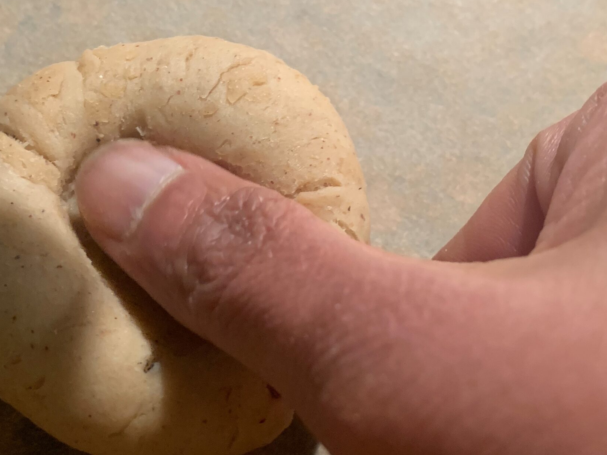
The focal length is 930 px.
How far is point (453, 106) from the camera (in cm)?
20.3
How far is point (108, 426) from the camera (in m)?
0.144
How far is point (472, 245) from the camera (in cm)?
16.6
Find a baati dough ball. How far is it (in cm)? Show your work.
Position in the image: (78, 290)
Edge pixels: (48, 431), (215, 40)
Size in pixels = sqrt((215 - 48)**2 + (431 - 40)**2) = 425 px
Actual size ~ 6.8 cm
Depth = focal length * actual size / size in pixels = 930 * 6.8 / 425 = 14.9 cm
